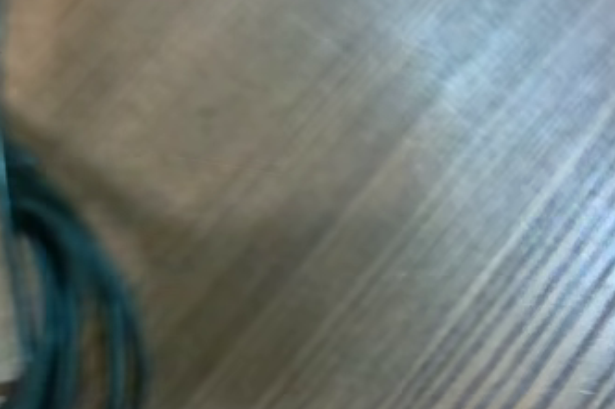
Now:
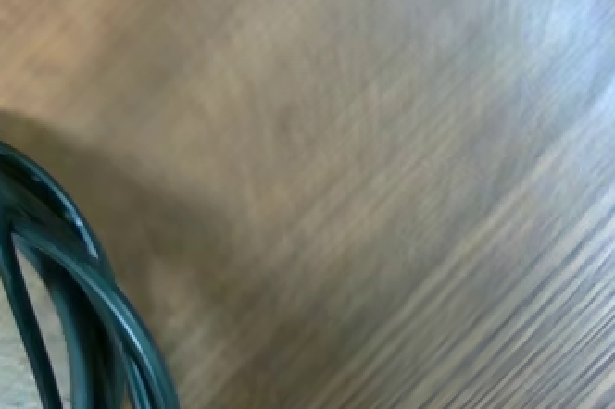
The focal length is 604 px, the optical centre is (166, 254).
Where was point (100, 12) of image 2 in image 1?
[51, 31]
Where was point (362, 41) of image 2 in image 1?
[263, 55]
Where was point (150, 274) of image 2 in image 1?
[103, 246]
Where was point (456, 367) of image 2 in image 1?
[349, 306]
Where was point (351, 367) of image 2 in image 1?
[268, 311]
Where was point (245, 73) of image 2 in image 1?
[173, 80]
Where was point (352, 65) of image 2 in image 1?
[257, 74]
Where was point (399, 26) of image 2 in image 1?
[291, 43]
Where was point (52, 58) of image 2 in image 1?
[11, 69]
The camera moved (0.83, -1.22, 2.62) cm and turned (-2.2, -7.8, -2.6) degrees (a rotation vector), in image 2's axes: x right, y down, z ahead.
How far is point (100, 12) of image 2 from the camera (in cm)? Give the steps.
In image 1: (51, 31)
Lens distortion: small
Without the rotation = (51, 31) rotated by (2.2, 7.8, 2.6) degrees = (144, 5)
Parallax in x = 144 - 100 = 44 px
Pixels from centre = 144 - 166 = -22 px
Depth = (focal length * move right - pixels from centre * move ahead) / parallax = (604 * 0.83 - (-22) * 2.62) / 44 = (501.32 - (-57.64)) / 44 = 558.96 / 44 = 12.7 cm
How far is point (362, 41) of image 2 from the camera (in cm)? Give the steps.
In image 1: (263, 55)
Lens distortion: small
Without the rotation = (263, 55) rotated by (2.2, 7.8, 2.6) degrees = (362, 29)
Parallax in y = 29 - 41 = -12 px
Pixels from centre = 29 - 254 = -225 px
Depth = (focal length * move down - pixels from centre * move ahead) / parallax = (604 * (-1.22) - (-225) * 2.62) / (-12) = (-736.88 - (-589.5)) / (-12) = -147.38 / (-12) = 12.3 cm
